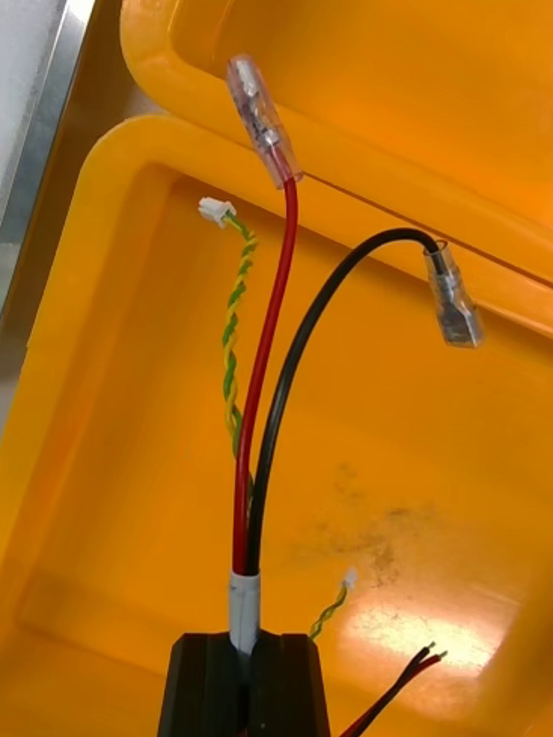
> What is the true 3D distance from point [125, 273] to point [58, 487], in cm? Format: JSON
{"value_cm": 12.0}
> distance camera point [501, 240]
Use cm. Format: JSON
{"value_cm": 19.8}
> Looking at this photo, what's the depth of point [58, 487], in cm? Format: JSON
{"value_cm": 29.8}
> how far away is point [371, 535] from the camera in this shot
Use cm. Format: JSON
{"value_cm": 30.9}
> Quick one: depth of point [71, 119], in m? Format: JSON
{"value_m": 0.244}
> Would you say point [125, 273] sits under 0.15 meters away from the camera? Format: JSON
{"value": false}
